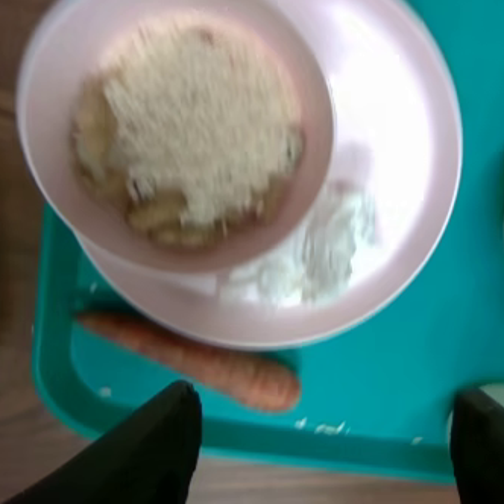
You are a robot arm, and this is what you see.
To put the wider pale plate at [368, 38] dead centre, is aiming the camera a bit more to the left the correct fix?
No.
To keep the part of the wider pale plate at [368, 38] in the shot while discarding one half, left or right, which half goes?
Left.
